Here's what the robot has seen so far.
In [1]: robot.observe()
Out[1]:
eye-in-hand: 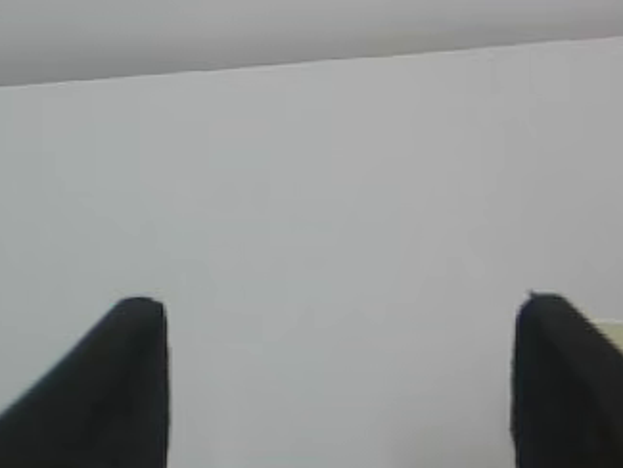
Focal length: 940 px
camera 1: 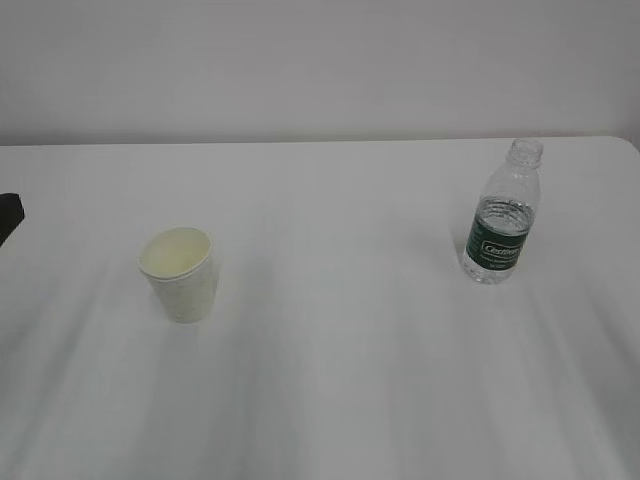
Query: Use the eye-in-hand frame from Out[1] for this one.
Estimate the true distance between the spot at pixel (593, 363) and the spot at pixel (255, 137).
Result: Roughly 424 mm in a straight line.
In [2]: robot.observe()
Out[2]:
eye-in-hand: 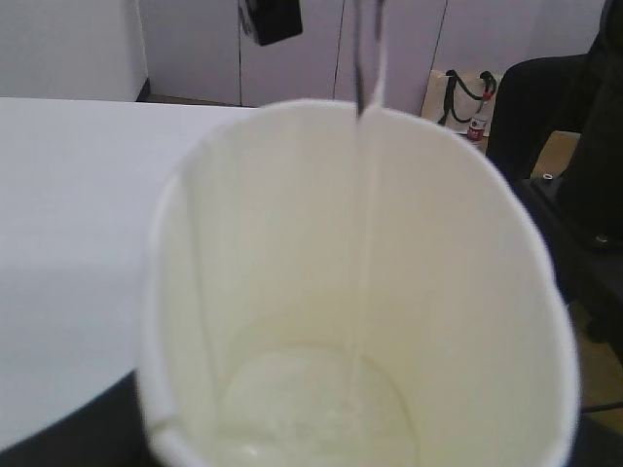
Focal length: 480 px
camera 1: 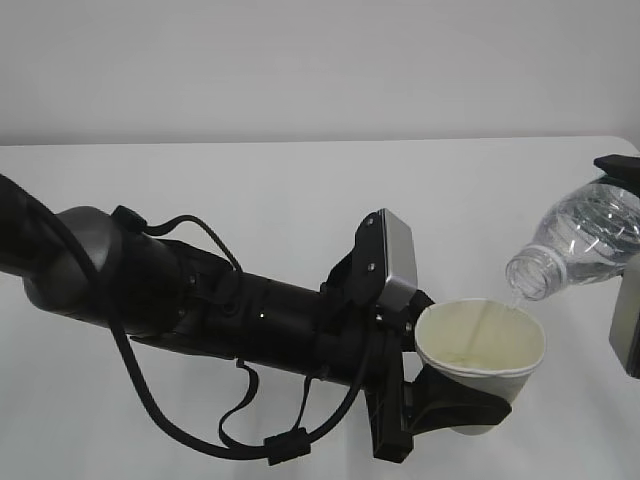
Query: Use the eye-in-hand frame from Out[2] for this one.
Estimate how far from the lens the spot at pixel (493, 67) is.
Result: Estimated at 1881 mm.
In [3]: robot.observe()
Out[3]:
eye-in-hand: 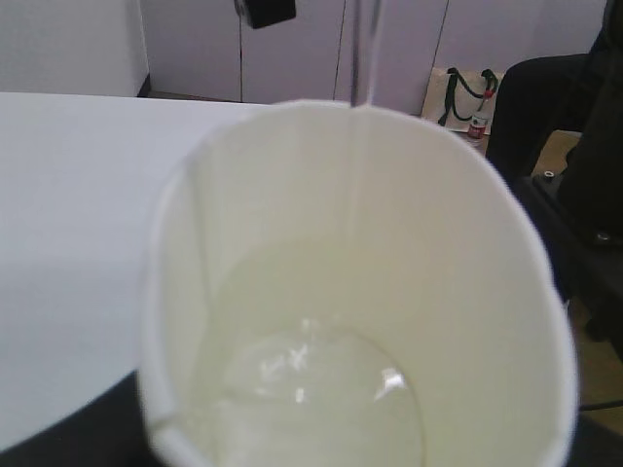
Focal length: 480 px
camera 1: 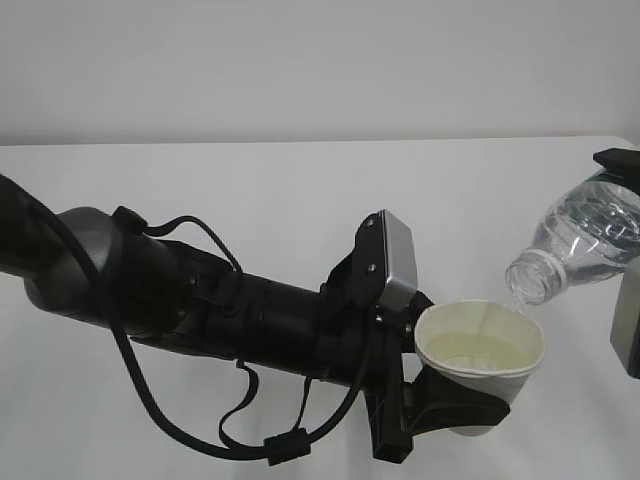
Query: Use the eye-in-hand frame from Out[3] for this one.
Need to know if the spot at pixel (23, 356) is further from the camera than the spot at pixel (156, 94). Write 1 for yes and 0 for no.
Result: 0
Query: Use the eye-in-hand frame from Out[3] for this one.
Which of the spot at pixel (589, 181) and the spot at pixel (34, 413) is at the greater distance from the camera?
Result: It would be the spot at pixel (589, 181).
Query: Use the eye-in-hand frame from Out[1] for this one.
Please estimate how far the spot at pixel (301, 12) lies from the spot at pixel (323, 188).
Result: Somewhere around 142 mm.
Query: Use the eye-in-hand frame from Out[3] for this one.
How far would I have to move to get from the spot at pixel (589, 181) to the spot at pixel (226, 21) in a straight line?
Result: Approximately 1629 mm.
